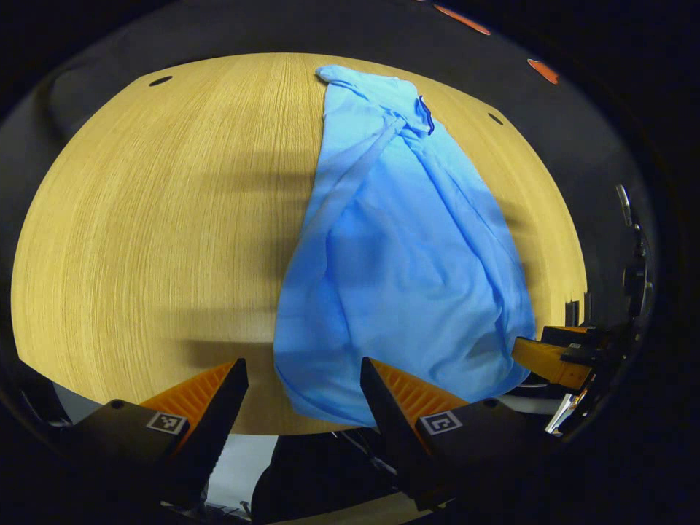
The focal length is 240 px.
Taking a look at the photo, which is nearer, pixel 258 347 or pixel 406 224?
pixel 258 347

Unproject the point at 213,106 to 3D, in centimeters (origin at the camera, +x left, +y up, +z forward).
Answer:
(17.8, 26.1, 21.8)

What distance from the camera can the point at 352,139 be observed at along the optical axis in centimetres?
23.0

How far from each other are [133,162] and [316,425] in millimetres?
375

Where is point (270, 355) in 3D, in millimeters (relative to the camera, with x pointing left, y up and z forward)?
(58, -80, 155)

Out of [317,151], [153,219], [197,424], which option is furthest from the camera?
[317,151]

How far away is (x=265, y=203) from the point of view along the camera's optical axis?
0.19 metres

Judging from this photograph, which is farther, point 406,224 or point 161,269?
point 406,224

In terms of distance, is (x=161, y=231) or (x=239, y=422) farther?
(x=161, y=231)

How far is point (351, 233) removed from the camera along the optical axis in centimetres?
19.2

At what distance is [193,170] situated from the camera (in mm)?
181

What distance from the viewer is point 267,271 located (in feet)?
0.57

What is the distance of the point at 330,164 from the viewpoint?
0.695 ft

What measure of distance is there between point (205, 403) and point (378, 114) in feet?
1.21

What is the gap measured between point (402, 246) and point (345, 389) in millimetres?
141

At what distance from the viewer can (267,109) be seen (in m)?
0.23

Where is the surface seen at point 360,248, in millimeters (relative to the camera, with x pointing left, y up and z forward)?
(-9, 13, 190)

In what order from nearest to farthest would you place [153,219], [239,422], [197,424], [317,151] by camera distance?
[197,424] < [239,422] < [153,219] < [317,151]

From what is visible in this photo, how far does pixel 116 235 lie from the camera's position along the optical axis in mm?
138

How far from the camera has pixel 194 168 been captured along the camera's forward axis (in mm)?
182

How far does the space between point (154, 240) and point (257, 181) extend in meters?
0.12

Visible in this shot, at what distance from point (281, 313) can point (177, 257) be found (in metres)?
0.10

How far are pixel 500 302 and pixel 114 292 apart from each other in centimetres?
38.2
